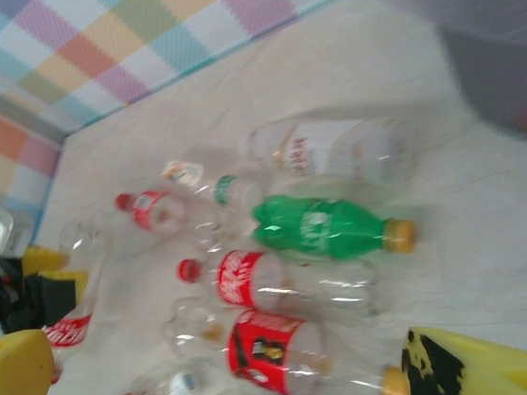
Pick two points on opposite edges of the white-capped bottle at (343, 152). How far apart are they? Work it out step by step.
True span ≈ 19.2 cm
Opposite edges: (243, 152), (414, 152)
Span in pixels = 414 − 243 = 171 px
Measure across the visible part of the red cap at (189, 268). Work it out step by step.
True span ≈ 2.9 cm
Opposite edges: (189, 259), (189, 282)
Span in pixels = 282 − 259 = 23 px
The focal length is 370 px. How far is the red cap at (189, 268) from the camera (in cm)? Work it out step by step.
Depth = focal length × true span / span in pixels = 370 × 2.9 / 23 = 46.7 cm
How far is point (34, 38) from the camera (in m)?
0.70
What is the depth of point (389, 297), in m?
0.35
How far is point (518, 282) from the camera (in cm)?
29.3
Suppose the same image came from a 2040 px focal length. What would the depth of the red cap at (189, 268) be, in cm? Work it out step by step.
Depth = focal length × true span / span in pixels = 2040 × 2.9 / 23 = 257.2 cm
